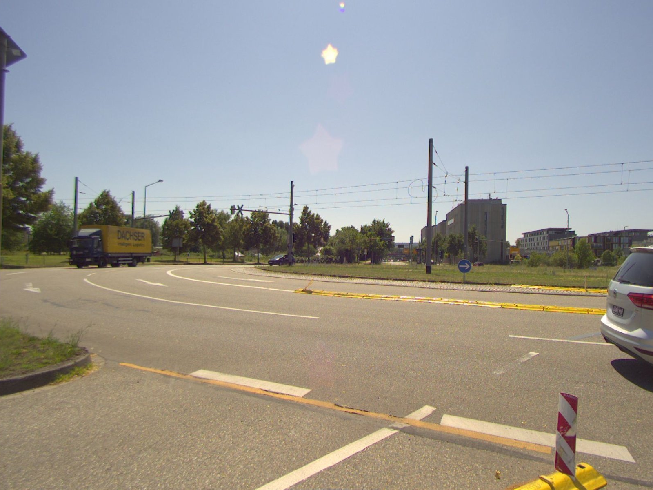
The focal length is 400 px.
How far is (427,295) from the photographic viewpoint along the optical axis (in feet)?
38.9

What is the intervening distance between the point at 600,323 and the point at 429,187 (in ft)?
75.4

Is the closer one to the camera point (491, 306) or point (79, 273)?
point (491, 306)

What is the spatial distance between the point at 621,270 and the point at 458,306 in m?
5.69

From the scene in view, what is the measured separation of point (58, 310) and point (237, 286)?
6015mm

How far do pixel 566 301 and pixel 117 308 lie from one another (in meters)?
9.13

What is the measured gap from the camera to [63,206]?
78205 millimetres

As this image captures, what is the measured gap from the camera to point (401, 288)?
47.6 feet

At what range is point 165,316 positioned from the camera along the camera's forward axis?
8539 millimetres

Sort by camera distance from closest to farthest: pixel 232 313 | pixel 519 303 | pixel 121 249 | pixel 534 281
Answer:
pixel 232 313, pixel 519 303, pixel 534 281, pixel 121 249

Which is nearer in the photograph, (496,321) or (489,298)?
(496,321)

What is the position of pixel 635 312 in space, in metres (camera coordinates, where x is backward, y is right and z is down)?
(-4.46, 3.50, 0.73)

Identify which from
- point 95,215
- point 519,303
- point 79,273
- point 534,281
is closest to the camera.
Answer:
point 519,303

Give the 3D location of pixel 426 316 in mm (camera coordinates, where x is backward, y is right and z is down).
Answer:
(-8651, 2165, 1486)

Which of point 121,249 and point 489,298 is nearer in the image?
point 489,298

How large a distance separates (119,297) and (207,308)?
3.67 meters

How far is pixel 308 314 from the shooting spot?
28.3ft

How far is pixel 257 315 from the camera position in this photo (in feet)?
27.9

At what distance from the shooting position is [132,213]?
49347 millimetres

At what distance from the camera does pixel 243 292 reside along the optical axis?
13.0 meters

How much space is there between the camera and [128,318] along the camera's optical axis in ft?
27.2

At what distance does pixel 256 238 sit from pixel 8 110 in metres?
64.6

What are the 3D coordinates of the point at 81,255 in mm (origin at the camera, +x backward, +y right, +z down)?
(-35084, -21015, 905)
